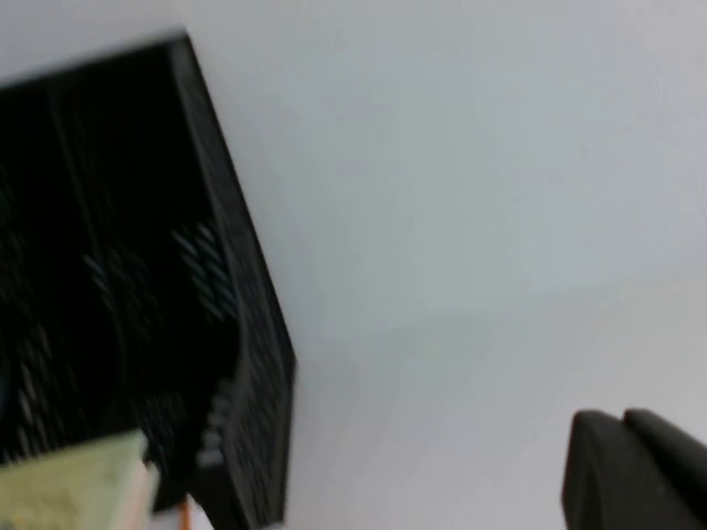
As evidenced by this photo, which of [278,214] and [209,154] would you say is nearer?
[209,154]

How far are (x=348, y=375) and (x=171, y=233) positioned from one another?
19.2 cm

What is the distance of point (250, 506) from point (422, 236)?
11.72 inches

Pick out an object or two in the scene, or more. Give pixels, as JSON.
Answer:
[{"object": "book", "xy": [66, 486]}]

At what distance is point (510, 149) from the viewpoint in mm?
563

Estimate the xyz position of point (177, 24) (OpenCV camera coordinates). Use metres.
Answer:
(-0.129, -0.189, 0.500)

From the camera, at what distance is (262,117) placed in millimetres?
534

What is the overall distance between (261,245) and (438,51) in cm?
21.5

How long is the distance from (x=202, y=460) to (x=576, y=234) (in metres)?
0.393

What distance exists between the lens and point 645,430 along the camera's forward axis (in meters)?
0.105

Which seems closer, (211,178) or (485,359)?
(211,178)

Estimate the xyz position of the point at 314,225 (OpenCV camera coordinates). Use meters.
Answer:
(-0.032, -0.047, 0.577)

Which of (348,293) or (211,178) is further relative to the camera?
(348,293)

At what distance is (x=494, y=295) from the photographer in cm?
61.9

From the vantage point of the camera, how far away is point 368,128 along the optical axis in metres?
0.545

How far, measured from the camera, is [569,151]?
566mm

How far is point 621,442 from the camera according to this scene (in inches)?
3.97

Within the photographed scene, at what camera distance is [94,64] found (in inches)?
19.96
